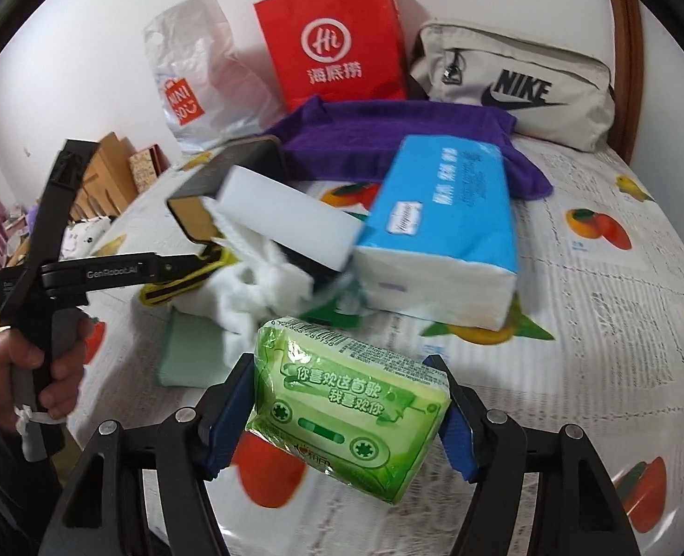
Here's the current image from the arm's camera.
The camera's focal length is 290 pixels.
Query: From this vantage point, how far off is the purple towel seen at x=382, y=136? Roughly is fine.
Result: Roughly 36 cm
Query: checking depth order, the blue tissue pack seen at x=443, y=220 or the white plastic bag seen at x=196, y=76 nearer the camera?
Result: The blue tissue pack
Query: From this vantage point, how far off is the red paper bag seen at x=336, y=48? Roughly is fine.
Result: Roughly 36 cm
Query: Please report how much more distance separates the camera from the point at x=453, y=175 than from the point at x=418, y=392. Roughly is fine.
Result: Roughly 9 cm
